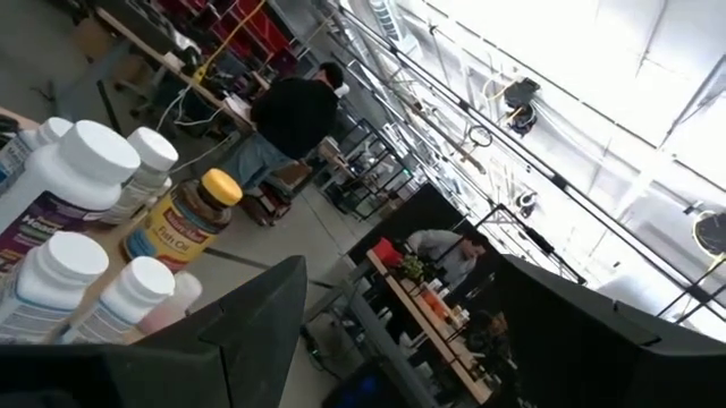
Q: Considering only the white lid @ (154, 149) and the white cap @ (72, 256), is the white cap @ (72, 256) in the foreground or the background?
A: the foreground
Q: Sweeping right in the camera image, does the gripper travel toward or away from the large white bottle @ (64, 192)?
A: away from
Q: If the white cap @ (72, 256) is ranked as less distant from the camera than the white lid, is that ranking correct or wrong?
A: correct
Q: Were the photo printed and hung upside down on a wall, which of the white lid or the white cap @ (72, 256) would be seen nearer the floor?
A: the white lid
Q: If the two vertical halves of the frame changed places, would the white lid be found to the right of the centre line?
A: yes
Q: If the gripper moved sideways into the large white bottle @ (64, 192), which side of the gripper, left or right, would lead into the contact, as the camera sees it?
A: left
